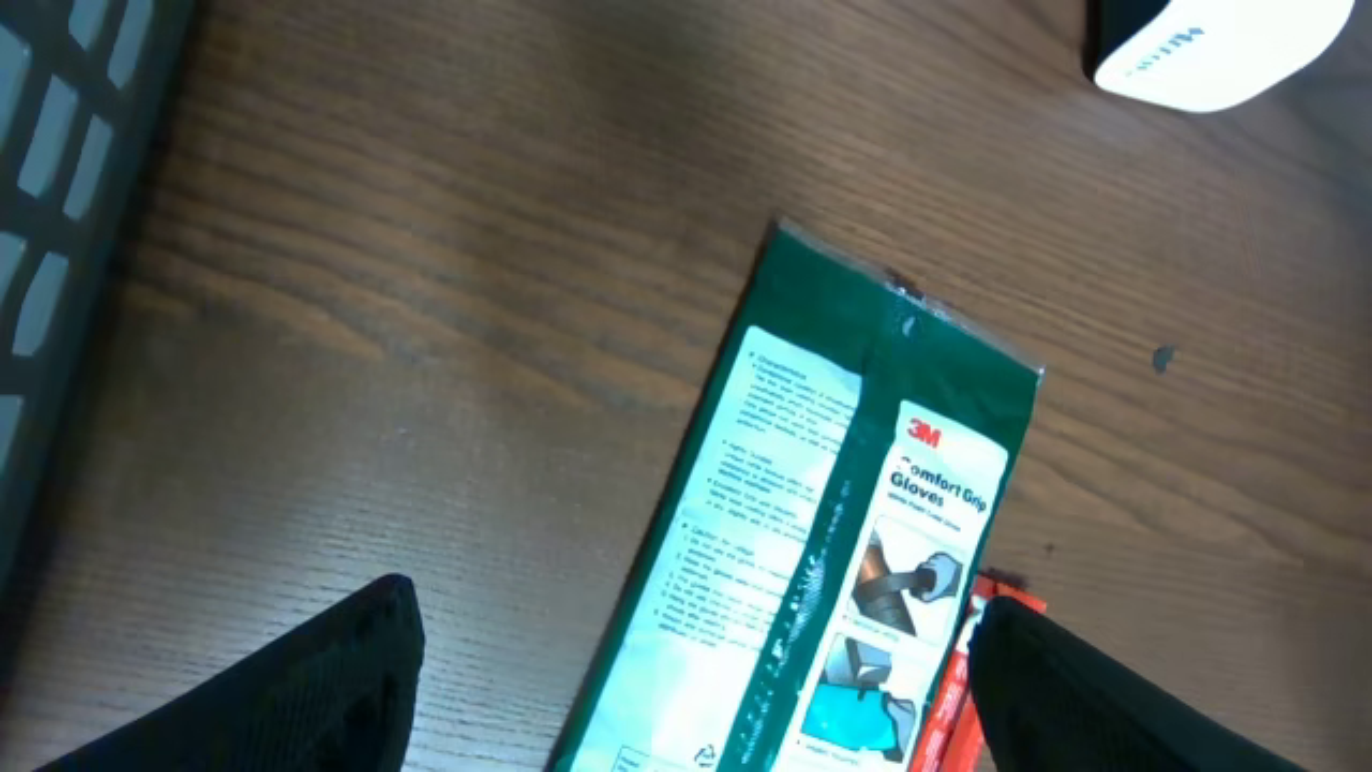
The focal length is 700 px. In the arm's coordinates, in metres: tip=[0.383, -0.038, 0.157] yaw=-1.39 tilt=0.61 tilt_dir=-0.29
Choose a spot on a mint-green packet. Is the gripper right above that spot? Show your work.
Mint-green packet: pixel (779, 642)
Where the gripper would land: (552, 513)
Error right in the picture: about 0.082 m
Error up in the picture: about -0.047 m
Picture right, in the arm's axes = (cos(yaw), sin(yaw)) = (cos(-1.39), sin(-1.39)) = (0.180, -0.984)
Picture up, in the arm's axes = (-sin(yaw), cos(yaw)) = (0.984, 0.180)
Move = error right * picture right + error up * picture up = 0.082 * (0.180, -0.984) + (-0.047) * (0.984, 0.180) = (-0.031, -0.089) m
New position = tip + move = (0.383, -0.038) + (-0.031, -0.089) = (0.352, -0.127) m
Distance to move = sqrt((-0.031)^2 + (-0.089)^2) = 0.094 m
Lined up (within 0.02 m)? 0.094 >= 0.02, so no
